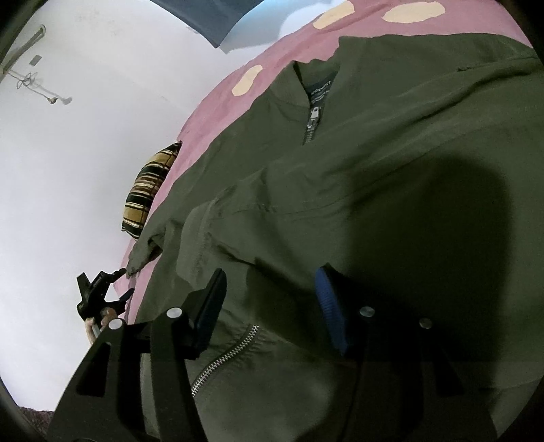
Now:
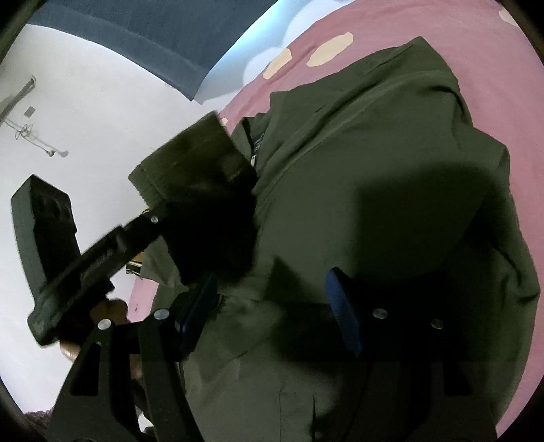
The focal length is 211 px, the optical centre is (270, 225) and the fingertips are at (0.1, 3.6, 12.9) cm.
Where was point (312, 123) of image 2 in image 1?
[449, 87]
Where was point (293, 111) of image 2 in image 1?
[386, 61]
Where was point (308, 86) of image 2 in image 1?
[403, 38]
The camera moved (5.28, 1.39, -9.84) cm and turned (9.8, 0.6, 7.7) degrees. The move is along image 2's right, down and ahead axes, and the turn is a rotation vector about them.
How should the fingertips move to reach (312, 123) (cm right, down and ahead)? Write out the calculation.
Match in image 1: (449, 87)
Lens distortion: too large to triangulate
Estimated depth ≈ 16.6 cm
Right of the camera ≈ 3.7 cm
Down from the camera ≈ -8.9 cm
From the fingertips = (right, down, depth) − fingertips = (3.7, -8.9, 16.6) − (0.1, 3.6, 12.9) = (3.6, -12.5, 3.7) cm
Between the fingers? no
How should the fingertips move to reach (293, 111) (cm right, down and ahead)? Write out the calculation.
Match in image 1: (386, 61)
Lens distortion: too large to triangulate
Estimated depth ≈ 24.3 cm
Right of the camera ≈ 3.0 cm
Down from the camera ≈ -14.8 cm
From the fingertips = (right, down, depth) − fingertips = (3.0, -14.8, 24.3) − (0.1, 3.6, 12.9) = (2.9, -18.4, 11.4) cm
Between the fingers? no
